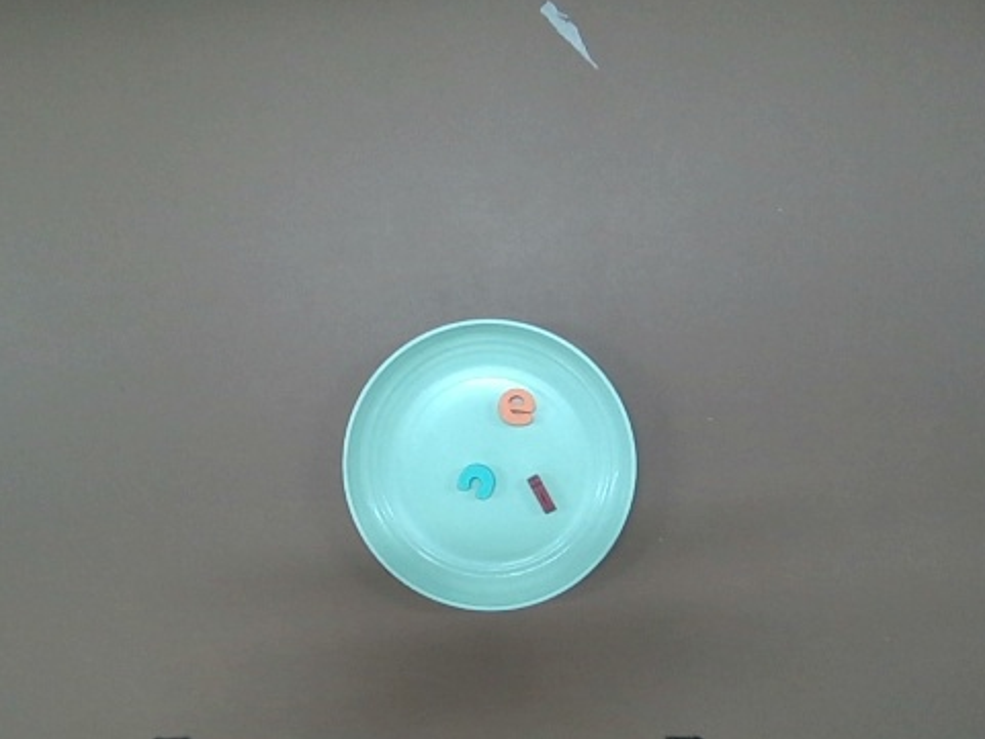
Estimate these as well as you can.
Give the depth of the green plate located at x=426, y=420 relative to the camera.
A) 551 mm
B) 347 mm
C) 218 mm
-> A) 551 mm
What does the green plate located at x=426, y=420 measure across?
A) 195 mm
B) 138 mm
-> A) 195 mm
